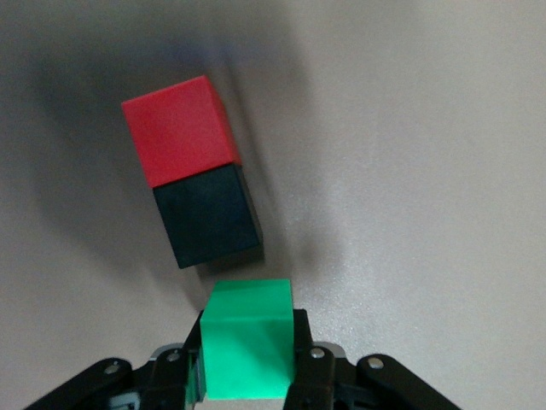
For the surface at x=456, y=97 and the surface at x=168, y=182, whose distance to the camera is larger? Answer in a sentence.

I think the surface at x=456, y=97.

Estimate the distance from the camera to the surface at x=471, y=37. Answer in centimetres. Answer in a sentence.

The camera is 16.0 centimeters from the surface at x=471, y=37.

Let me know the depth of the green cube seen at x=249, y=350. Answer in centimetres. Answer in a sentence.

I'd estimate 11.9 centimeters.

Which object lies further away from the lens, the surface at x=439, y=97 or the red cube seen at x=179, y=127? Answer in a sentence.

It would be the surface at x=439, y=97.

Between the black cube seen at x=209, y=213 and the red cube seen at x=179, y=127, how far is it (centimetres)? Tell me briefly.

3.4 centimeters or so.

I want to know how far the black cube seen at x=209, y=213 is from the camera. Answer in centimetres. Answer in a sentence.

The black cube seen at x=209, y=213 sits about 12.8 centimeters away.

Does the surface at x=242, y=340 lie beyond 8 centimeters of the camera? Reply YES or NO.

YES.

